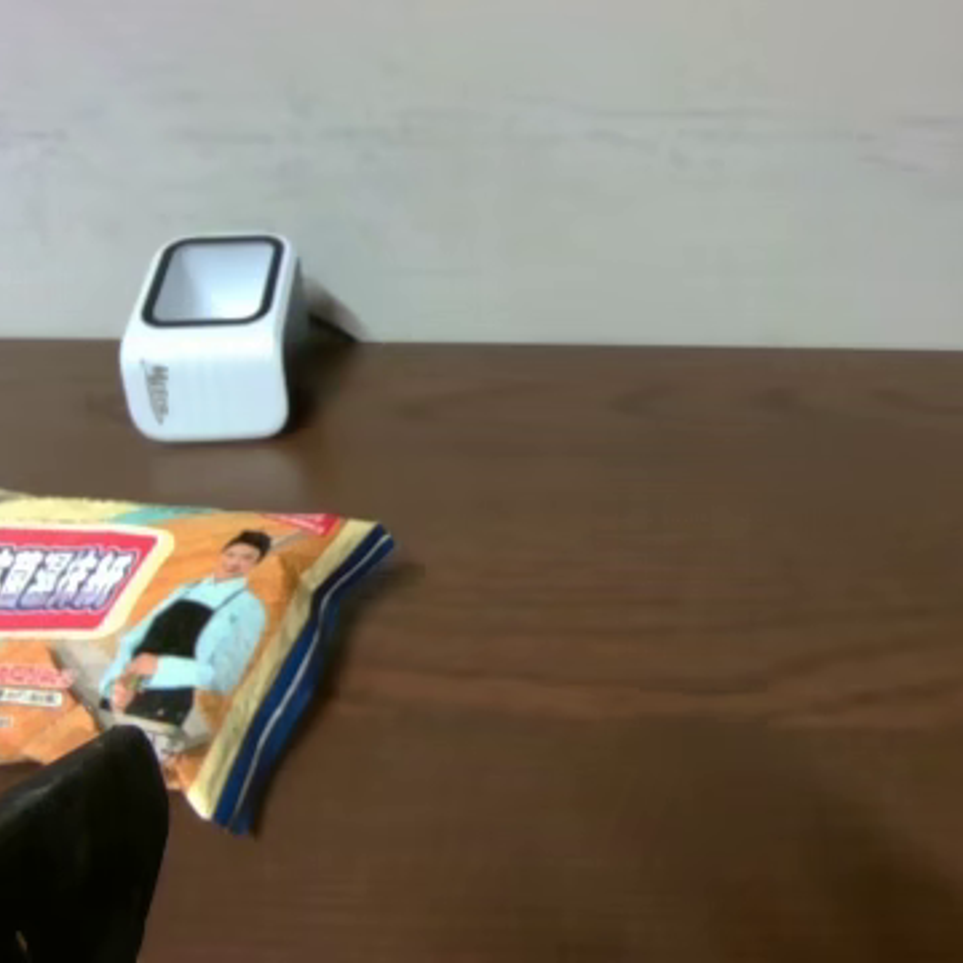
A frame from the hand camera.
(1) Counting pixel rows from the top of the image, which of the white barcode scanner or the printed snack pouch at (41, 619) has the higher row index?
Solution: The printed snack pouch.
(2) If the goal is to get the printed snack pouch nearer the photo's vertical midline, should I tap its left or right side?
Solution: Left.
